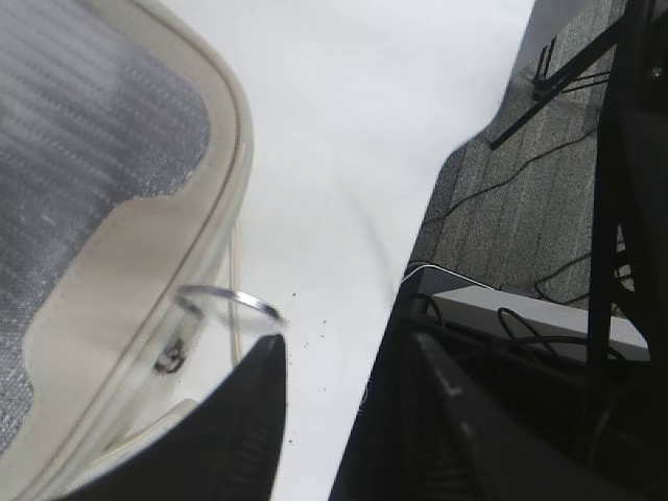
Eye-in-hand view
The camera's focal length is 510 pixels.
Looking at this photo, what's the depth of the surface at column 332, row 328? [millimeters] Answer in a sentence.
Measured from the camera, the surface at column 332, row 328 is 317 mm away.
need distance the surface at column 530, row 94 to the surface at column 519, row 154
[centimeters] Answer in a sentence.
The distance from the surface at column 530, row 94 to the surface at column 519, row 154 is 17 cm.
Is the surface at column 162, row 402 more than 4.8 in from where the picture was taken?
yep
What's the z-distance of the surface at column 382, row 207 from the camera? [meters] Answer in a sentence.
The range from the camera to the surface at column 382, row 207 is 0.33 m.
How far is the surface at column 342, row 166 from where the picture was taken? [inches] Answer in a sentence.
The distance between the lens and the surface at column 342, row 166 is 13 in.
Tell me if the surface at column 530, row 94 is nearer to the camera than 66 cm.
nope
